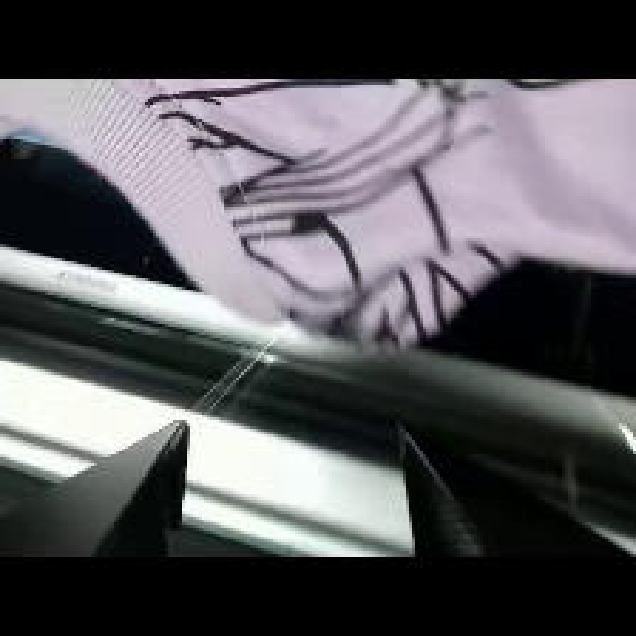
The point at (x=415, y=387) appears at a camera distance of 21.1cm.
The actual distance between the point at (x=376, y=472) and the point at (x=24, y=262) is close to 14.6cm.
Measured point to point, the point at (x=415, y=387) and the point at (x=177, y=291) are 8.6cm apart.
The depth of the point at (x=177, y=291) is 22.2cm.
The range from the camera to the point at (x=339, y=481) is 22.7cm.
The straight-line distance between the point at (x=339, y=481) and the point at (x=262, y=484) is 2.8cm.
